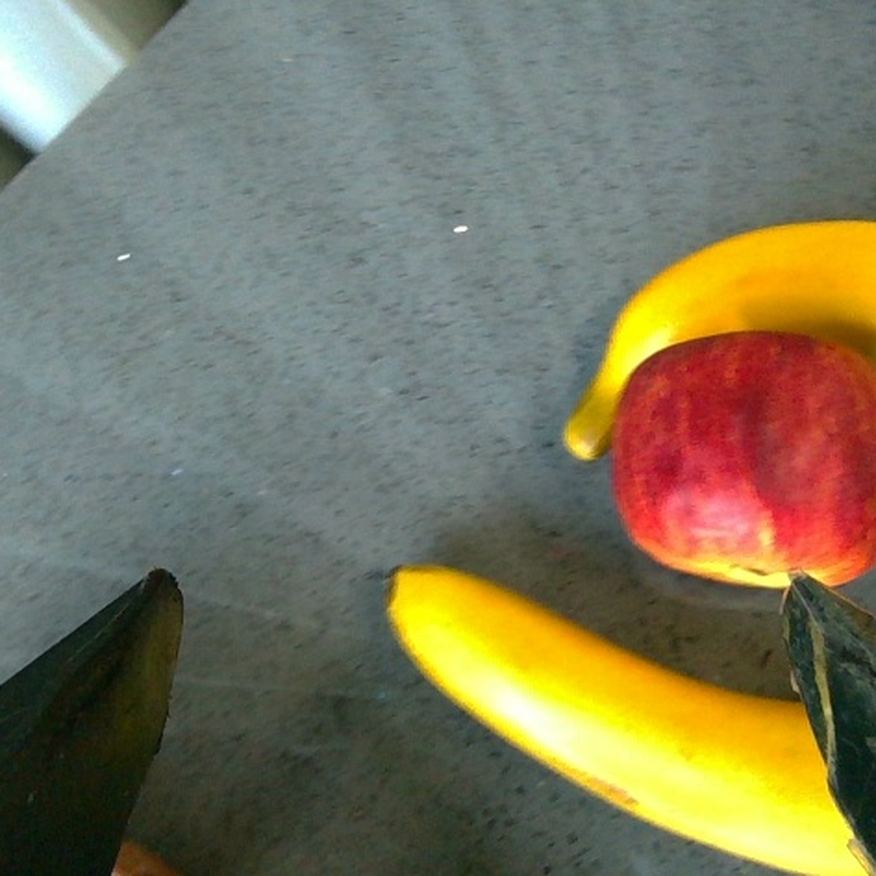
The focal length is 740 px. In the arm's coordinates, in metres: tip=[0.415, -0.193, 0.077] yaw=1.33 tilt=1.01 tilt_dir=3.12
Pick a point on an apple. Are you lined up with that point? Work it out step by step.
Apple: at (760, 469)
Going straight down, the gripper lands at: (564, 694)
Error right in the picture ≈ 0.051 m
Error up in the picture ≈ 0.042 m
Picture right, in the arm's axes = (cos(yaw), sin(yaw)) = (cos(1.33), sin(1.33)) = (0.238, 0.971)
Picture up, in the arm's axes = (-sin(yaw), cos(yaw)) = (-0.971, 0.238)
Move = error right × picture right + error up × picture up = 0.051 × (0.238, 0.971) + 0.042 × (-0.971, 0.238) = (-0.029, 0.060) m
Goal = tip + move = (0.415, -0.193) + (-0.029, 0.060) = (0.386, -0.133) m
Length of the move = √((-0.029)² + 0.060²) = 0.067 m
Lined up (within 0.02 m)? 0.067 ≥ 0.02, so no
